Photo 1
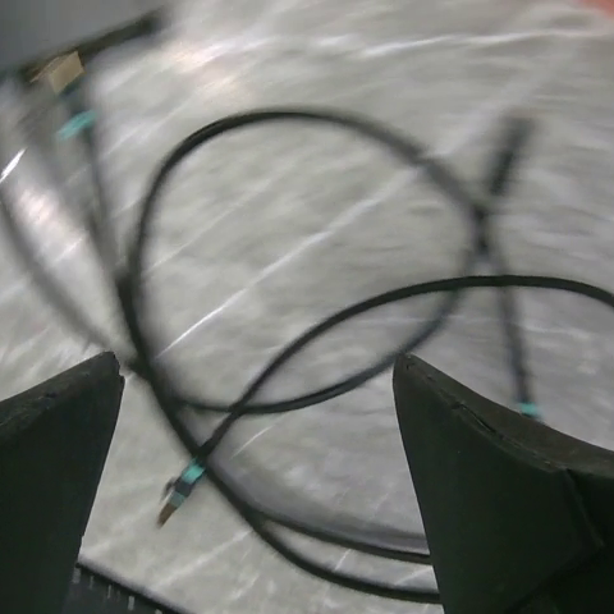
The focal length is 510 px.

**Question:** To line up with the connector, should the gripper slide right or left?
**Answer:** Left.

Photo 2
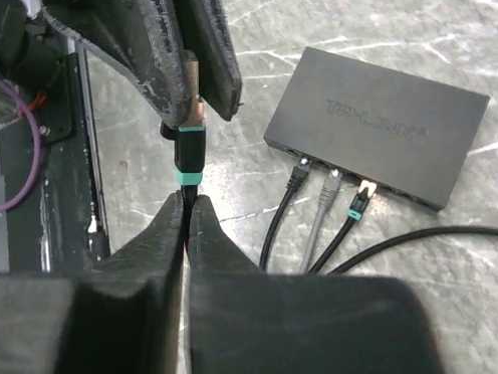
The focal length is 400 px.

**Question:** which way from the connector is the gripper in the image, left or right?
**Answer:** Left.

